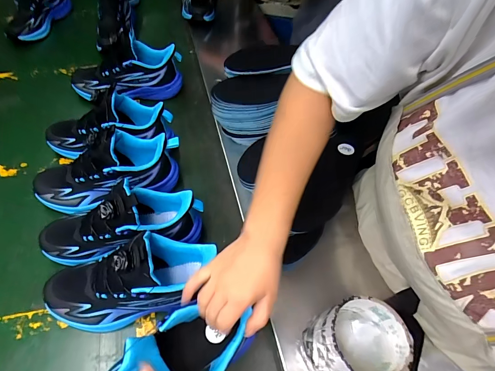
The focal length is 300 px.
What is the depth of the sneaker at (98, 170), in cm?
50.9
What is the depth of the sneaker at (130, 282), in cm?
39.9
